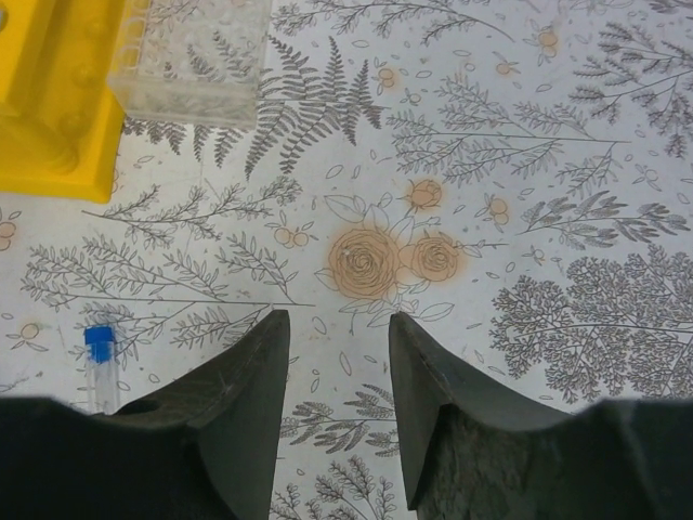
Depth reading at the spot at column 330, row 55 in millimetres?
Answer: Looks like 299 millimeters.
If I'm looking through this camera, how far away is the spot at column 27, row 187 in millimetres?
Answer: It's about 251 millimeters away.
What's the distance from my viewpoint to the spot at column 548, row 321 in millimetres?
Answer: 268 millimeters from the camera.
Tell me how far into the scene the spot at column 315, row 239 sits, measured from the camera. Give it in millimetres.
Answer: 267 millimeters, roughly.
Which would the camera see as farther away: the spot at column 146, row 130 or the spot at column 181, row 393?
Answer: I'd go with the spot at column 146, row 130.
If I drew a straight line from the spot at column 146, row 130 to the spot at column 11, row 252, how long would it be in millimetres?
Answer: Around 100 millimeters.
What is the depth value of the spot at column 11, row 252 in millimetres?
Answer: Its depth is about 249 millimeters.
